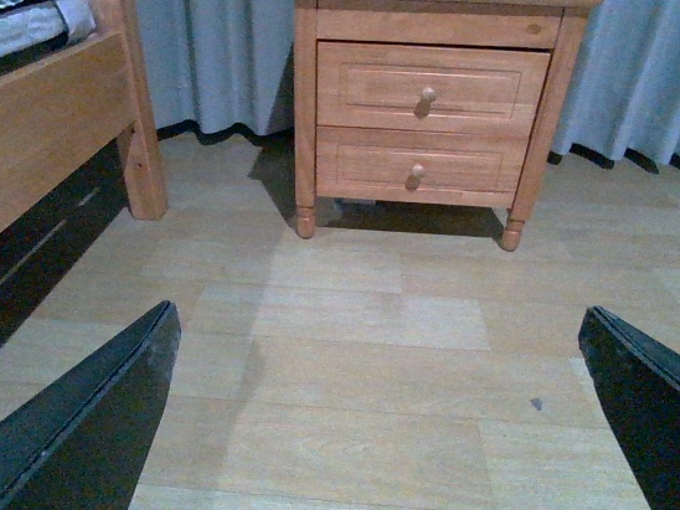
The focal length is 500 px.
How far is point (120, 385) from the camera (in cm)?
7.8
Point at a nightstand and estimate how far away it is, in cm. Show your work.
Pixel: (434, 66)
Endpoints: (295, 94), (560, 110)
Size in pixels = √((560 - 295)² + (110 - 94)²) = 265 px
True size ≈ 43.3 cm
Distance = focal length × true size / size in pixels = 500 × 43.3 / 265 = 81.7 cm
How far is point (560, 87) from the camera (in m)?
0.783
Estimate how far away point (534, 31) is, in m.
0.745
